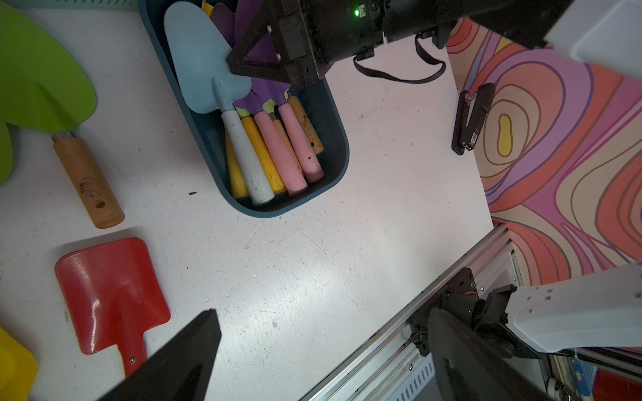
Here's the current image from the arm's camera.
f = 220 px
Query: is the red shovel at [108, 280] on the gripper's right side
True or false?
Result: false
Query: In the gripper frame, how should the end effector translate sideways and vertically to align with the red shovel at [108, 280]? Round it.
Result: It's 0.20 m to the left and 0.07 m down.
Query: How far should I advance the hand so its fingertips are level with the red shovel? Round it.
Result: I'd say 0.09 m.
